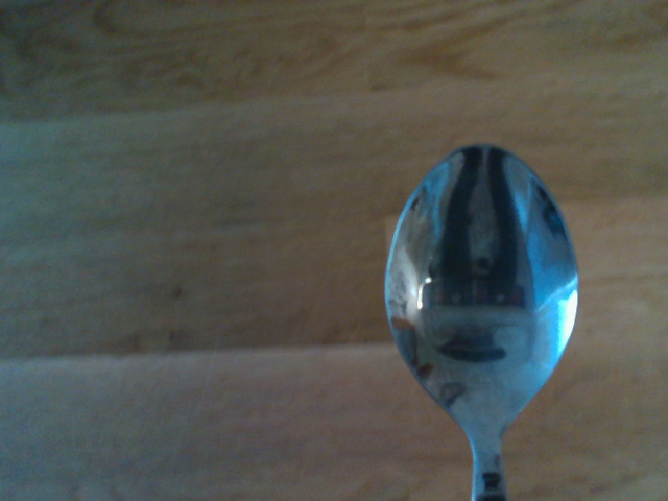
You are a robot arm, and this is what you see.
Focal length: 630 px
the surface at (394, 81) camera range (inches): 9.1
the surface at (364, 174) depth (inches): 9.1
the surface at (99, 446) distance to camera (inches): 9.3
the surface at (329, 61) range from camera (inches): 9.2
